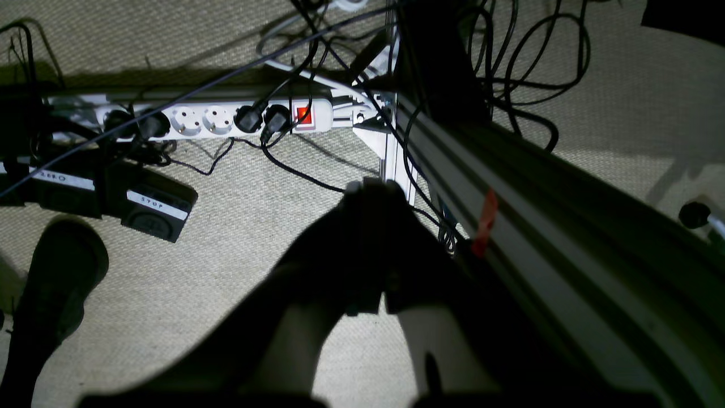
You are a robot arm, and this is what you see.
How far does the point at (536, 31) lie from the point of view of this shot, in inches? 19.1 inches.
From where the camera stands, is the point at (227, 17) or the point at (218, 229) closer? The point at (227, 17).
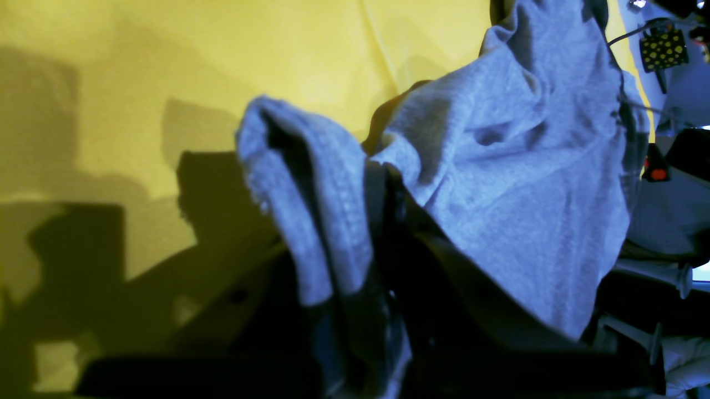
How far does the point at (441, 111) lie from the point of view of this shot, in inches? 6.2 inches.
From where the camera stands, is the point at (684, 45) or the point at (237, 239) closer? The point at (237, 239).
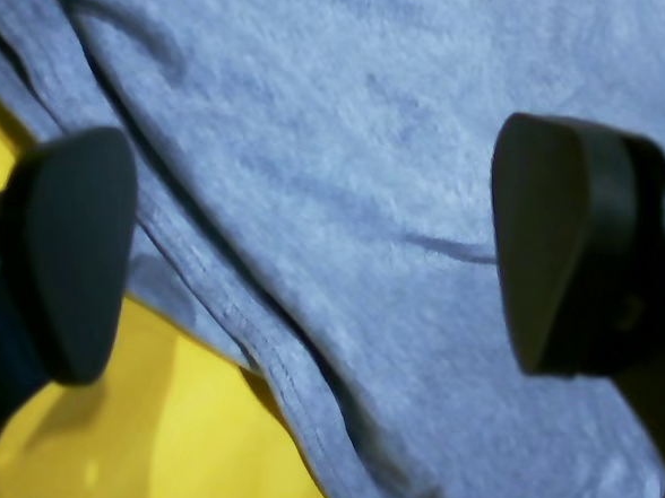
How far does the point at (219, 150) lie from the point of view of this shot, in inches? 8.7 inches.
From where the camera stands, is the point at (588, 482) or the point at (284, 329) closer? The point at (284, 329).
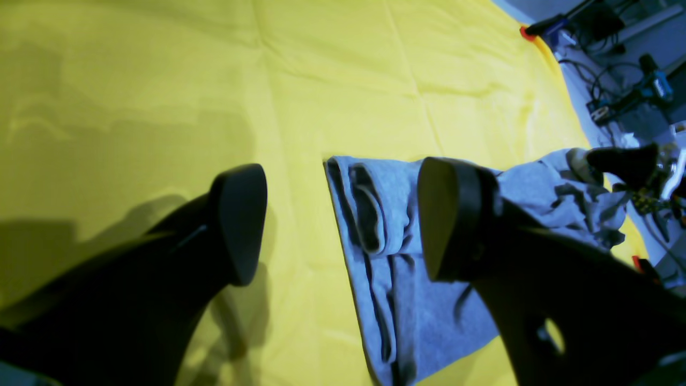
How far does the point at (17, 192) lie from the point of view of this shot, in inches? 6.2 inches.
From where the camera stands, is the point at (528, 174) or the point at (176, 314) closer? The point at (176, 314).
